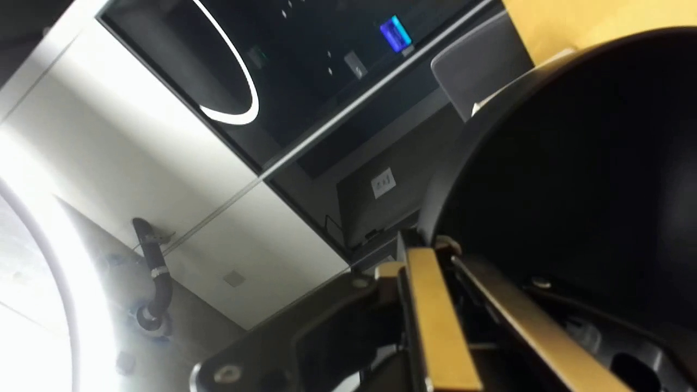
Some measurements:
Prompt: From the camera, how far is the surface at (123, 212)? Report lengths in meters. A rough figure will do. Number only.
Response: 3.2

Prompt: Distance of the surface at (58, 336) from the lens? Report lengths in meters. A rough figure will do. Number only.
Response: 2.3

Prompt: The surface at (165, 17) further away than the surface at (617, 95)?
Response: yep

Prompt: Give the depth of the surface at (245, 134) relative to the camera. Report lengths in meters. A rough figure will do. Number only.
Response: 3.3

Prompt: In this picture, how far from the camera is the surface at (148, 293)? Report lengths in meters. A rough figure will do. Number only.
Response: 3.1

Prompt: How far is the surface at (617, 95) away from the surface at (245, 134)? Report lengths in meters. A rough figure will do. Number only.
Response: 3.3

Prompt: Does the surface at (163, 331) fall at a range of less than 6 meters from the camera?
Response: yep

Prompt: If you stretched a string from the surface at (123, 212) straight to the surface at (148, 293), how long would it be? Report lengths in meters. A rough figure will do. Number only.
Response: 0.7

